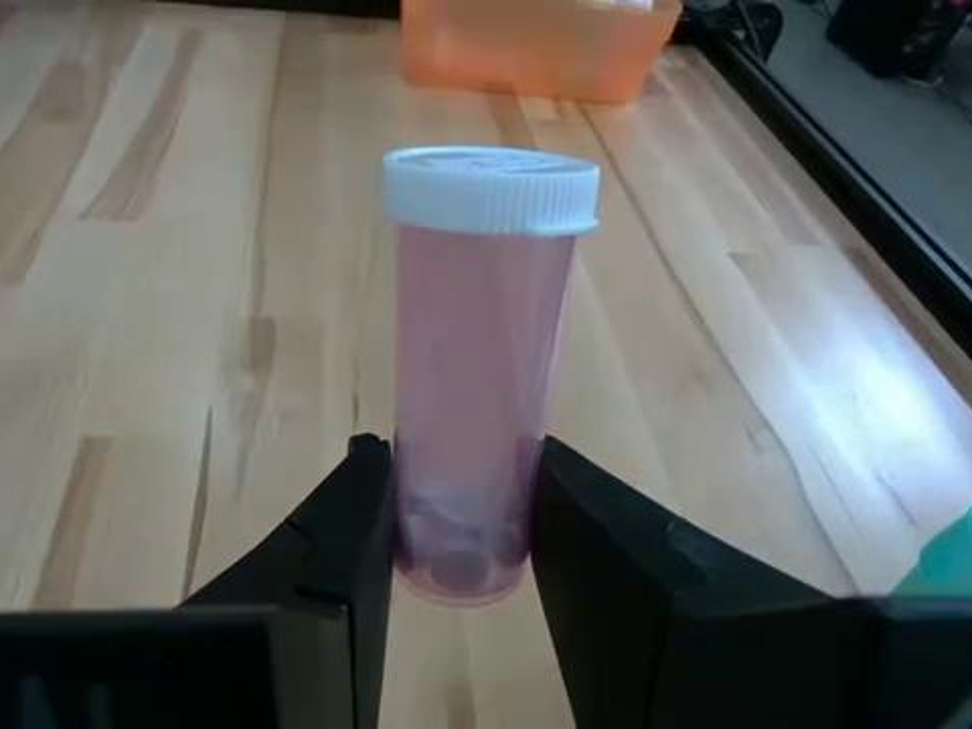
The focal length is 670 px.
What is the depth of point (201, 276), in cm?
30.0
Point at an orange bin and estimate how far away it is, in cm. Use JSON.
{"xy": [570, 49], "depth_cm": 43.3}
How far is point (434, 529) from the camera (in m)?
0.091
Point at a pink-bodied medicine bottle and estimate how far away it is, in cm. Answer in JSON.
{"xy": [489, 205], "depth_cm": 7.1}
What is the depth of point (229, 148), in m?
0.374
